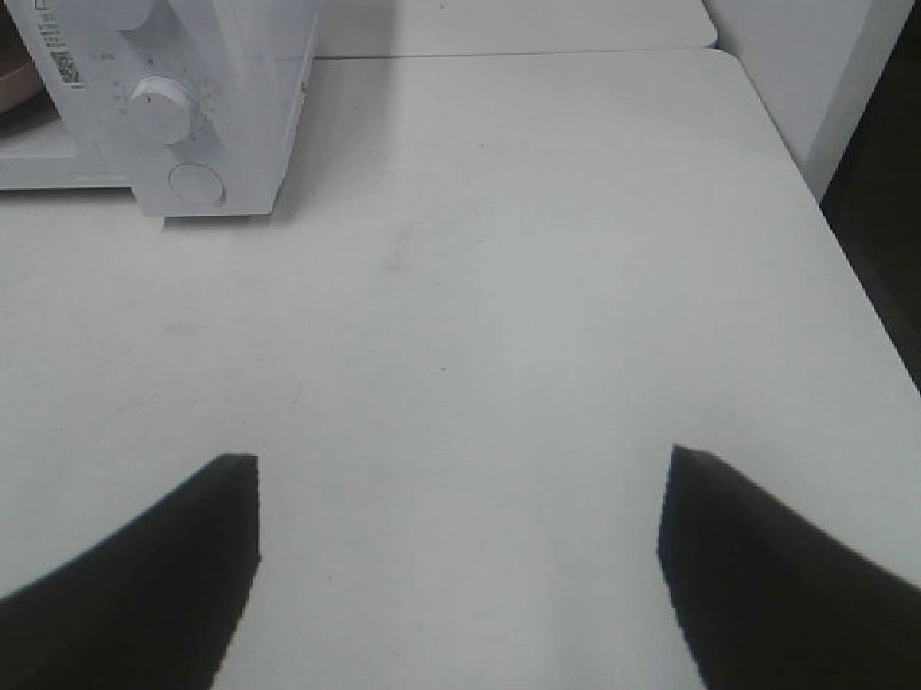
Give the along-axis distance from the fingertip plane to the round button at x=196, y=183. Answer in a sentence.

I'd say 0.400 m.

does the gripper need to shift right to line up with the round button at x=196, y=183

No

